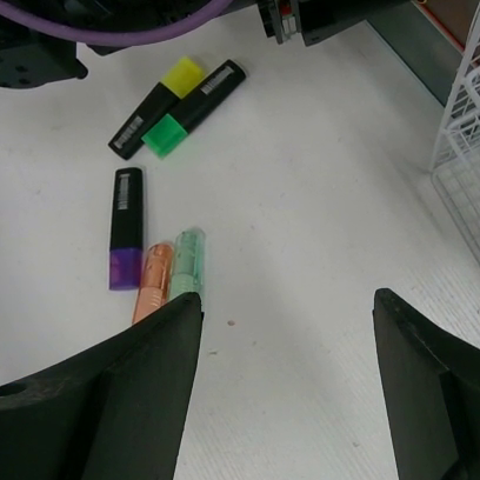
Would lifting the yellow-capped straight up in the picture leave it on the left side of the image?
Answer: yes
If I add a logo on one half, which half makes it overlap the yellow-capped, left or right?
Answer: left
